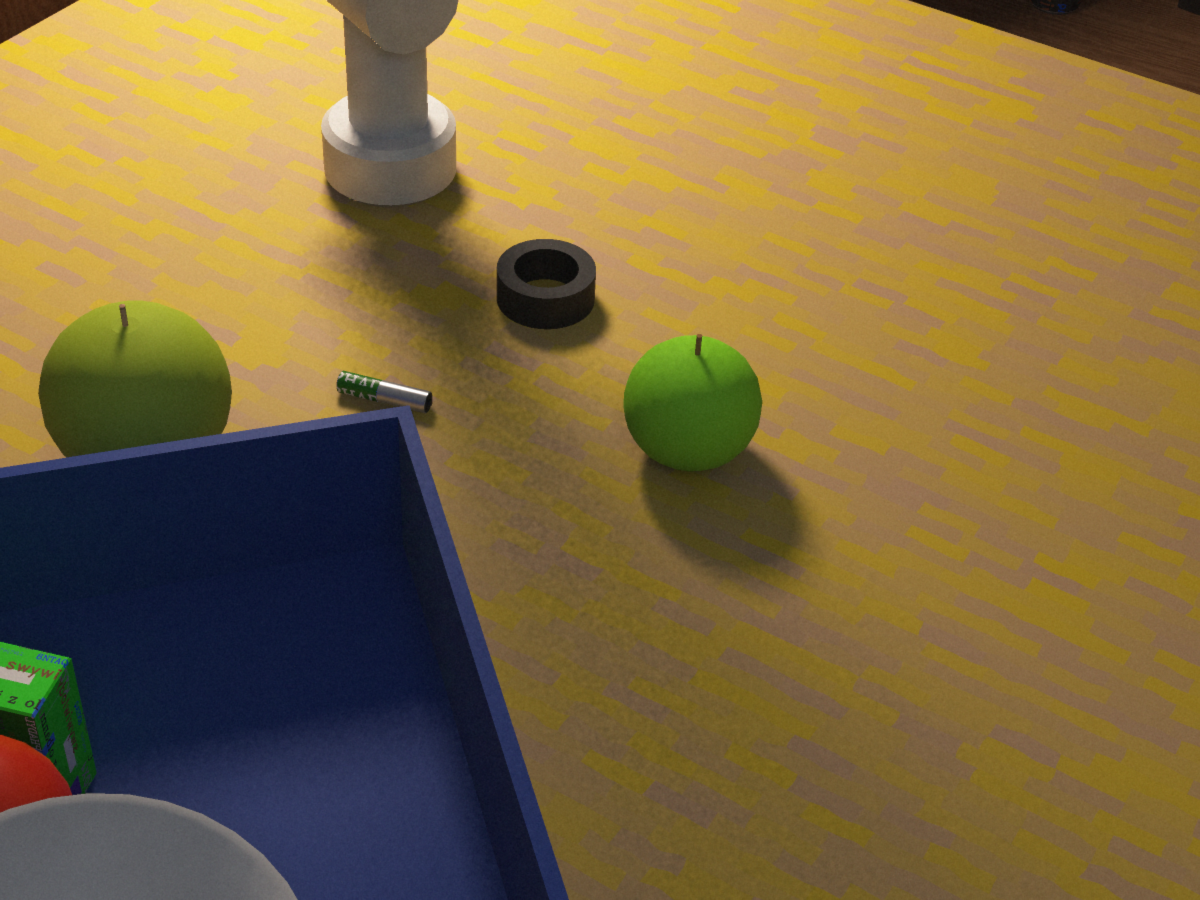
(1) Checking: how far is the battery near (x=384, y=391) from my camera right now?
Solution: around 33.8 inches
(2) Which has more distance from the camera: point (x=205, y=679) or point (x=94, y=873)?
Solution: point (x=205, y=679)
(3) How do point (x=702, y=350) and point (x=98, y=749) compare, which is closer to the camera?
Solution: point (x=98, y=749)
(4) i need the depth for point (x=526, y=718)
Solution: around 28.8 inches
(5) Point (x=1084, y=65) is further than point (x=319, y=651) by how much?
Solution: around 14.8 inches
